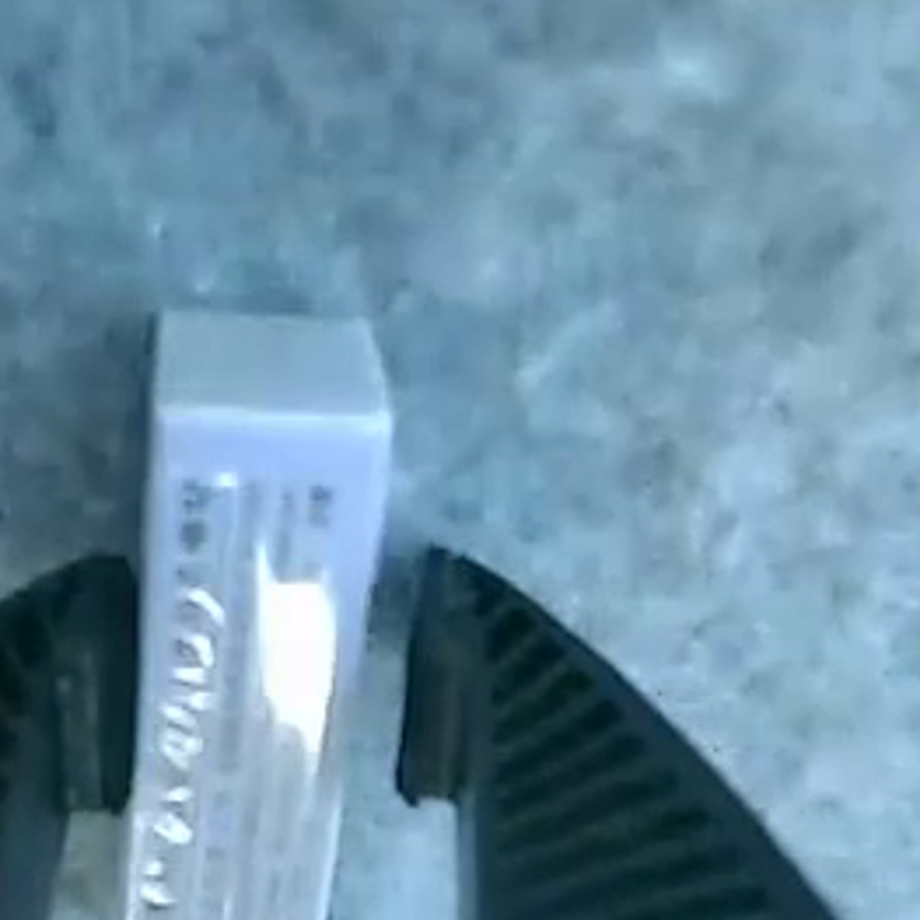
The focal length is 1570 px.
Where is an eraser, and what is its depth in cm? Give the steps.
Pixel: (260, 725)
Endpoints: (138, 693), (348, 706)
Span in pixels = sqrt((348 - 138)^2 + (706 - 693)^2) = 210 px
Real span: about 1.3 cm
Distance = focal length * real span / span in pixels = 1570 * 1.3 / 210 = 9.7 cm
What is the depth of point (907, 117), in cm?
10.5
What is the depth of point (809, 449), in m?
0.115
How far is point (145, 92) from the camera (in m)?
0.106
